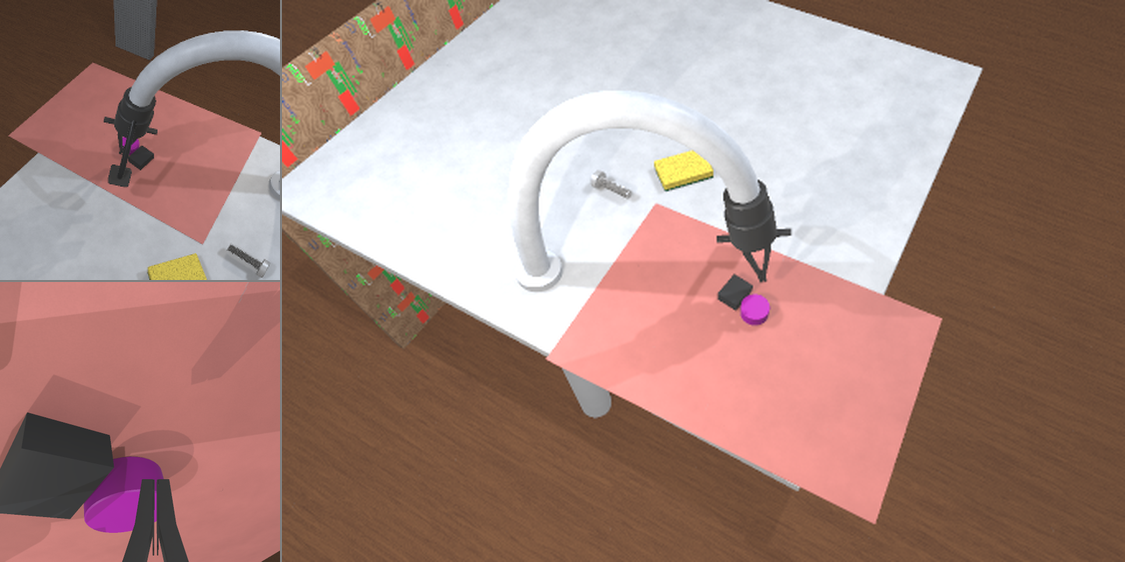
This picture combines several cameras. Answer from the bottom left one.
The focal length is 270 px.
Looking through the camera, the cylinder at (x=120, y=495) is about 15.1 centimetres away.
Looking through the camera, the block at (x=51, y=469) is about 12.9 centimetres away.
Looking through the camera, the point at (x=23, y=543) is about 22.5 centimetres away.
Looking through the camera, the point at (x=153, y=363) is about 12.3 centimetres away.
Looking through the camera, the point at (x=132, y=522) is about 17.9 centimetres away.
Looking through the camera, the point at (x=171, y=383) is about 13.3 centimetres away.
